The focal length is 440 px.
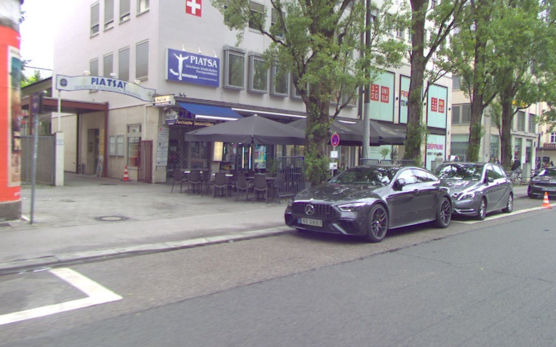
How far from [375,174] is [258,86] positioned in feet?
46.5

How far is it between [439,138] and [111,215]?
34400 millimetres

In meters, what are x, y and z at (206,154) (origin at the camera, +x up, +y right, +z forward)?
(0.92, -3.55, 21.35)

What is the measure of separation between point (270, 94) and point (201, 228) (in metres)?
16.2

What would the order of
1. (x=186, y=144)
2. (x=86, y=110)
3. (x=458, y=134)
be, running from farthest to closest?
(x=458, y=134)
(x=86, y=110)
(x=186, y=144)

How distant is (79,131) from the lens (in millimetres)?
24918

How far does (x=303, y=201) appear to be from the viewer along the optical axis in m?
8.70

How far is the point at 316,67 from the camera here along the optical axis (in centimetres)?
1222

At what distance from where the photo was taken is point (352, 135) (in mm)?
18539

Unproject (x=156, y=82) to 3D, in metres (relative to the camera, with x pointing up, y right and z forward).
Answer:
(3.89, -5.42, 18.88)

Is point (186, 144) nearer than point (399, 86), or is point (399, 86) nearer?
point (186, 144)

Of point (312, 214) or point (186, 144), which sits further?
point (186, 144)

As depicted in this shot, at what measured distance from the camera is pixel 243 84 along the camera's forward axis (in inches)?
870

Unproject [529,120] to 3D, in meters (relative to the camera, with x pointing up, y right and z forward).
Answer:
(6.27, 30.24, 57.05)

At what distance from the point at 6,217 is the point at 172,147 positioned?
1224 cm

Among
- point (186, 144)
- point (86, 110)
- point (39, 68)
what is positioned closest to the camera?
point (186, 144)

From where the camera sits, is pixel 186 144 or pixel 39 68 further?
pixel 39 68

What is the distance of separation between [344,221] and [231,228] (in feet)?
7.53

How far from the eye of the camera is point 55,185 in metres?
15.8

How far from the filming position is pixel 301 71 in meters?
14.6

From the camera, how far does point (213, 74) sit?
20804 millimetres

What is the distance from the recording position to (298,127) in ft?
62.1

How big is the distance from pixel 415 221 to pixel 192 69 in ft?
44.6
